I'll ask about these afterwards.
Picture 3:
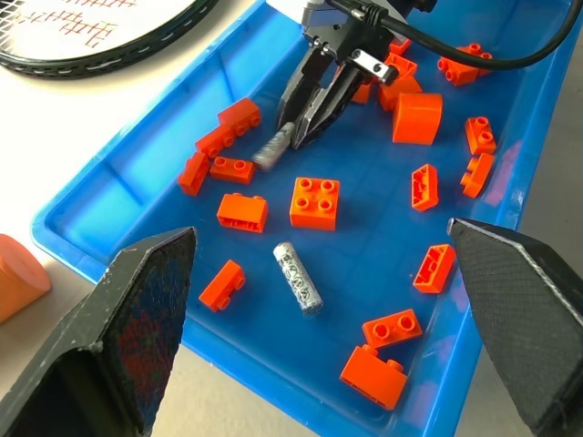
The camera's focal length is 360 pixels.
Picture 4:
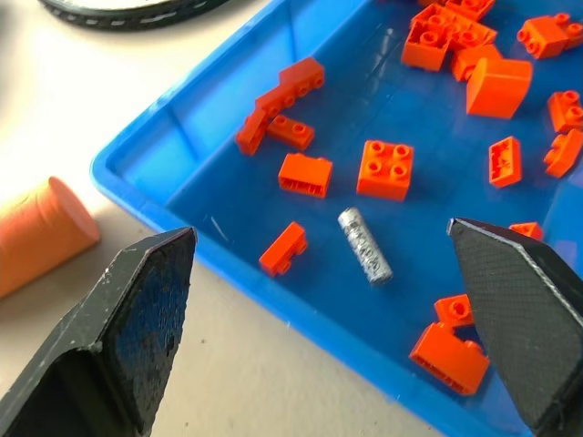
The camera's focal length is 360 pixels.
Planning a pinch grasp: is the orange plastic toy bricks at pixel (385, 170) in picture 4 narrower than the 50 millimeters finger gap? Yep
